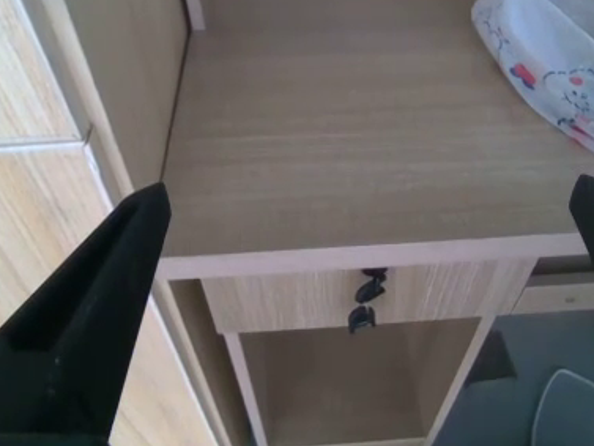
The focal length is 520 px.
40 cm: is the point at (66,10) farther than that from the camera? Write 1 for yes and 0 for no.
0
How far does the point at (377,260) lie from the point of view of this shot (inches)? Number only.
16.3
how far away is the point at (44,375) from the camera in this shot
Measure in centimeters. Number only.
7.7
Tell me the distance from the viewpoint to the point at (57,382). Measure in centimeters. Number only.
7.8
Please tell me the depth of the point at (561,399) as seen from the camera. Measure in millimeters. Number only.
1033
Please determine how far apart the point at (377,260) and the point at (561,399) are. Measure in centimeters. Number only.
85.2
